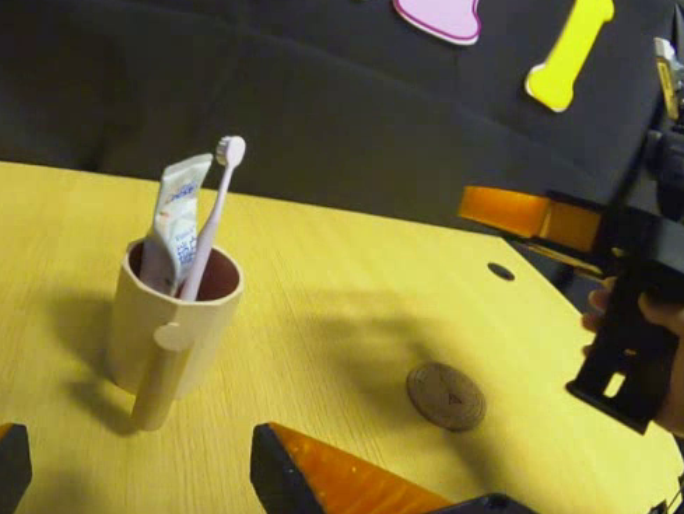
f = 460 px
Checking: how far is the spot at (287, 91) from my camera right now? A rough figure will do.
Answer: 0.49 m
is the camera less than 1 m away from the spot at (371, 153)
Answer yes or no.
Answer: Yes
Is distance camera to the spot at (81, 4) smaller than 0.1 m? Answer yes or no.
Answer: No
